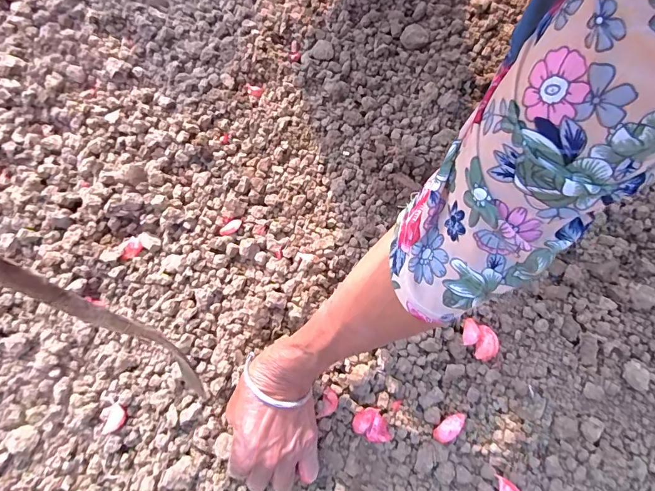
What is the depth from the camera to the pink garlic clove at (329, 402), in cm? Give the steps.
Edge pixels: (331, 387), (319, 419)
Physical size across the line of sight ~ 3.5 cm
Size in pixels = sqrt((331 - 319)**2 + (419 - 387)**2) = 34 px
Focal length ~ 400 px
Distance from the camera = focal length * physical size / size in pixels = 400 * 3.5 / 34 = 41.2 cm
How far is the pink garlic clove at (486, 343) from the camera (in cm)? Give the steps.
Edge pixels: (490, 327), (483, 361)
Physical size across the line of sight ~ 3.7 cm
Size in pixels = sqrt((490 - 483)**2 + (361 - 327)**2) = 35 px
Distance from the camera = focal length * physical size / size in pixels = 400 * 3.7 / 35 = 42.3 cm
